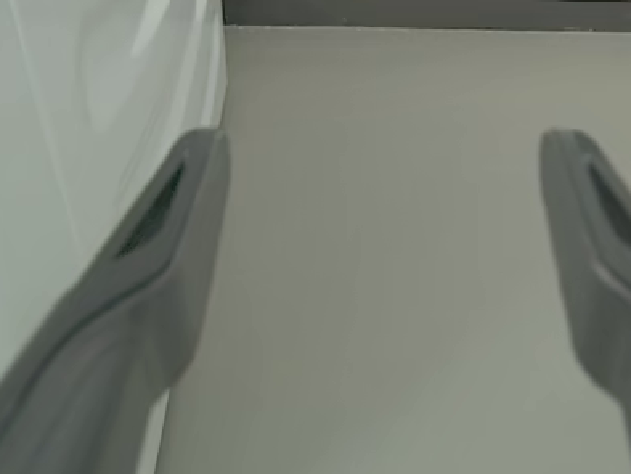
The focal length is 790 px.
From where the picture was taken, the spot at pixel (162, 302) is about 9cm away.
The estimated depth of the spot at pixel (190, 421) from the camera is 58cm.
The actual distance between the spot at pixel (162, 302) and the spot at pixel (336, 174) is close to 65cm.
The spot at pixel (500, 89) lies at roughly 82cm from the camera.
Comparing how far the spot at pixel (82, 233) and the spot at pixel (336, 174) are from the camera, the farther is the spot at pixel (336, 174).
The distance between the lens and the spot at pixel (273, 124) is 79cm.
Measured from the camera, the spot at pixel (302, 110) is 80cm away.
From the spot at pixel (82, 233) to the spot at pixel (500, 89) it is 57cm.
